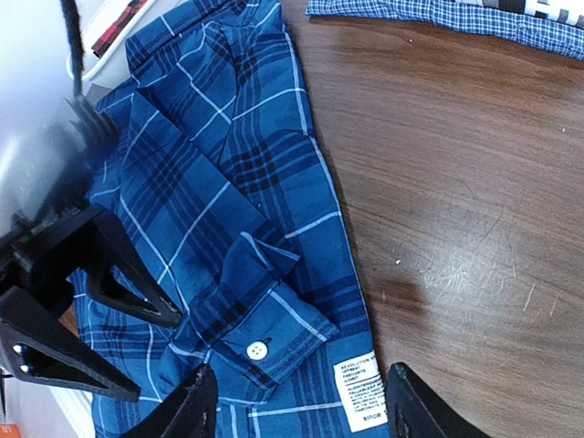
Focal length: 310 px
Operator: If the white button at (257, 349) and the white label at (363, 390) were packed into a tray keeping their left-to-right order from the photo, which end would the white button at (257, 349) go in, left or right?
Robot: left
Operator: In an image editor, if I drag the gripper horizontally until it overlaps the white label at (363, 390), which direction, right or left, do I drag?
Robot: right
